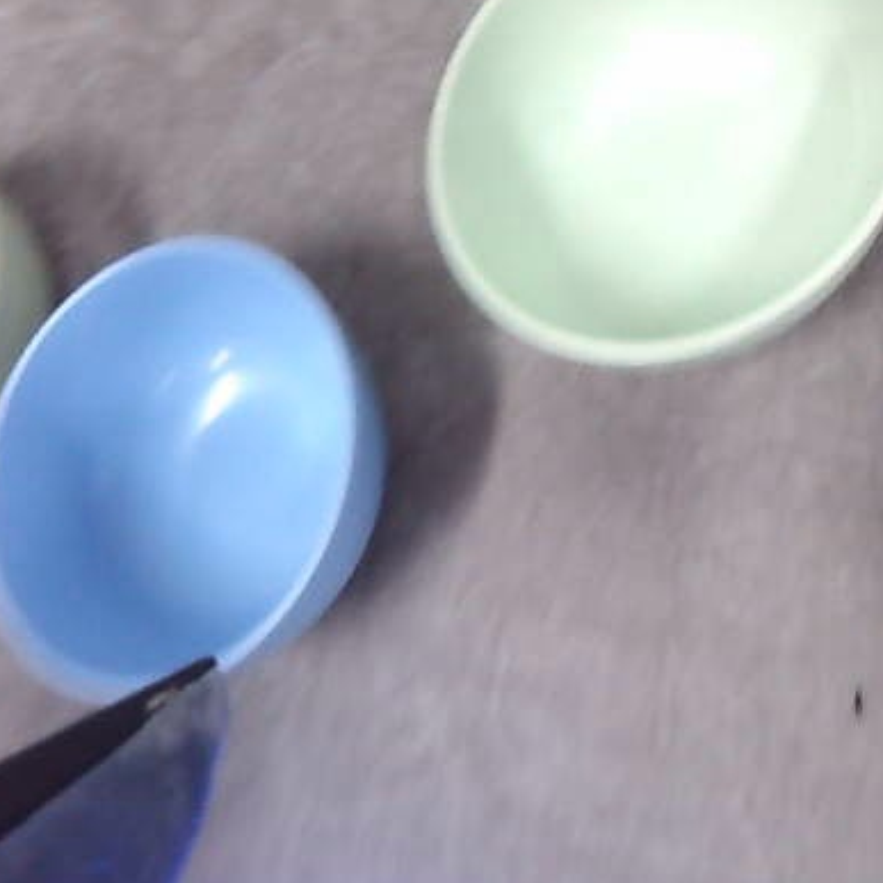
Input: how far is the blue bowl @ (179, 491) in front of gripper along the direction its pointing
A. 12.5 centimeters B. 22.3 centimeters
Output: B
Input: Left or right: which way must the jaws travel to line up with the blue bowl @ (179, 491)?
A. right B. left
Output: B
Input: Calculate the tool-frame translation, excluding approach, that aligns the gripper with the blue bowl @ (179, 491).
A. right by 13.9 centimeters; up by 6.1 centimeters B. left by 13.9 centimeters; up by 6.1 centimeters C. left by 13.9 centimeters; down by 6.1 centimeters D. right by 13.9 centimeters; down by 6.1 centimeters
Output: C
